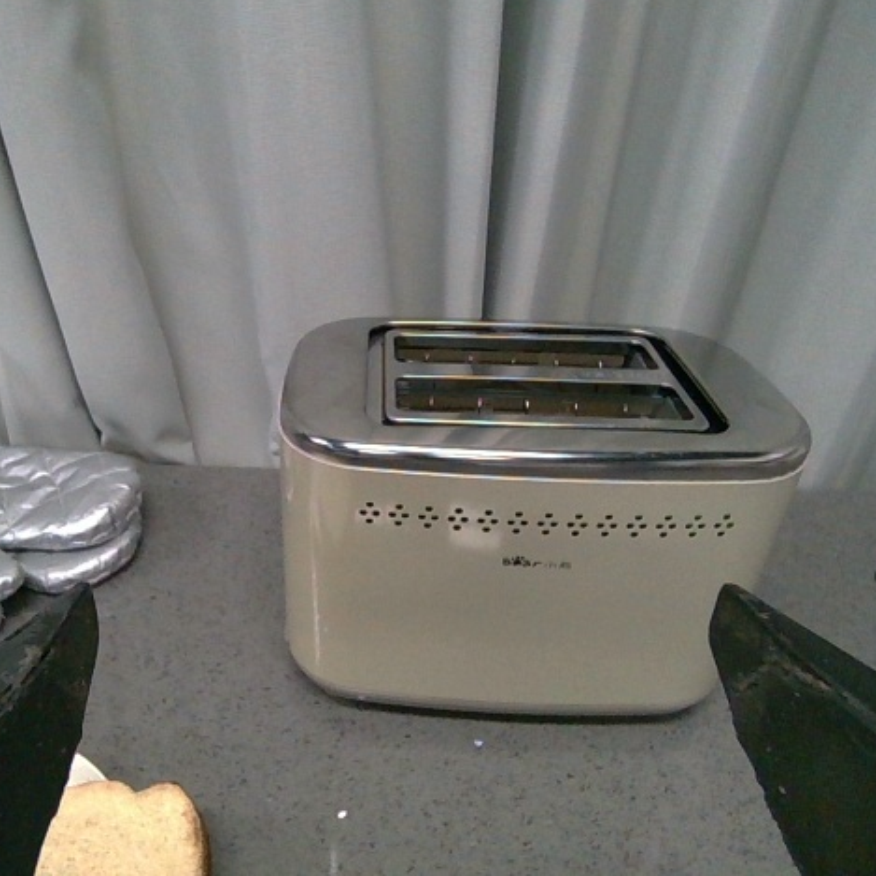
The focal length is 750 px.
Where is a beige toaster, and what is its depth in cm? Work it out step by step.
Pixel: (525, 507)
Edge pixels: (283, 511), (778, 526)
Size in pixels = √((778 - 283)² + (526 - 511)²) = 495 px
Physical size ≈ 23.3 cm
Depth = focal length × physical size / size in pixels = 750 × 23.3 / 495 = 35.3 cm
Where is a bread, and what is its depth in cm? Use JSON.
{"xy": [111, 830], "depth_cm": 33.0}
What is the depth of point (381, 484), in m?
0.332
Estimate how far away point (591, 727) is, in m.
0.413
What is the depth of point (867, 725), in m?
0.074
